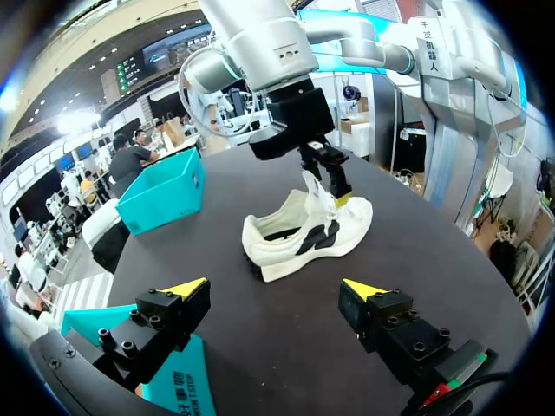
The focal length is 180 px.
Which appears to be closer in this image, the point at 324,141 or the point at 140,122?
the point at 324,141

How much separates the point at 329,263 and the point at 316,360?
0.185 metres

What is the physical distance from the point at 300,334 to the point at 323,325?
3.8 cm

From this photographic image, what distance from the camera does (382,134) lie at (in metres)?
1.746

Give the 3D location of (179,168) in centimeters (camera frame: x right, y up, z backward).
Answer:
(-47.7, 21.7, -79.9)

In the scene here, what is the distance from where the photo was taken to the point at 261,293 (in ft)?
1.026

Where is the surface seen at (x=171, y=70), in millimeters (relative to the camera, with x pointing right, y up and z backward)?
(-3731, 5068, -4253)

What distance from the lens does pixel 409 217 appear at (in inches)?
14.93

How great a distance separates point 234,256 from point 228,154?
2.534 feet

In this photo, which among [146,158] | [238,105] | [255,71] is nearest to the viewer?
[255,71]

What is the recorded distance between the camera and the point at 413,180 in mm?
1737

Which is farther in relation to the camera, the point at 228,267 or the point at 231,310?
the point at 228,267

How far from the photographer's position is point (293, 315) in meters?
0.268

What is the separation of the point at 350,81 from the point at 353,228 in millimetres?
3878

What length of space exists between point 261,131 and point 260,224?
0.168 meters

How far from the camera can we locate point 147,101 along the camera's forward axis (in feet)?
14.708

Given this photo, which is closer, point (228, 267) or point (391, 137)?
point (228, 267)

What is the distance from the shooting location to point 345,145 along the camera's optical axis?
7.111ft

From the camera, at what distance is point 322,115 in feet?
0.662

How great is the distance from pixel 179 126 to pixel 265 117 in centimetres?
115.1

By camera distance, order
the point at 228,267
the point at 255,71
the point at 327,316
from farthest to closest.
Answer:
the point at 228,267
the point at 327,316
the point at 255,71

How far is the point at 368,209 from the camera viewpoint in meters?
0.349

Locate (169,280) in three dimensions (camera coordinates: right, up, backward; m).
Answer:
(-0.252, -0.161, -0.362)
